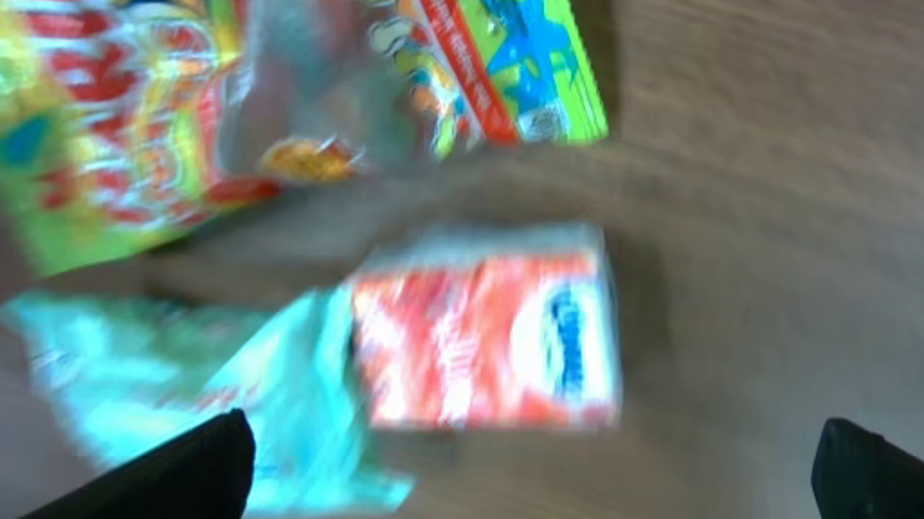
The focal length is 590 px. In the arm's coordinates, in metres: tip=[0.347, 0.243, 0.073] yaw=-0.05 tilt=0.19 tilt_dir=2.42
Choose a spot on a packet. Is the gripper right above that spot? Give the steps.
Packet: at (485, 305)
Spot straight below the gripper: (568, 300)
Error right in the image: about -0.021 m
Error up in the image: about -0.003 m
Image right, in the arm's axes = (cos(yaw), sin(yaw)) = (cos(-0.05), sin(-0.05)) = (0.999, -0.050)
Image up, in the arm's axes = (-sin(yaw), cos(yaw)) = (0.050, 0.999)
Move = error right * image right + error up * image up = -0.021 * (0.999, -0.050) + (-0.003) * (0.050, 0.999) = (-0.021, -0.002) m
Goal = tip + move = (0.347, 0.243) + (-0.021, -0.002) = (0.326, 0.241) m
Distance to move = sqrt((-0.021)^2 + (-0.002)^2) = 0.021 m
Lined up (within 0.02 m)? 0.021 >= 0.02, so no
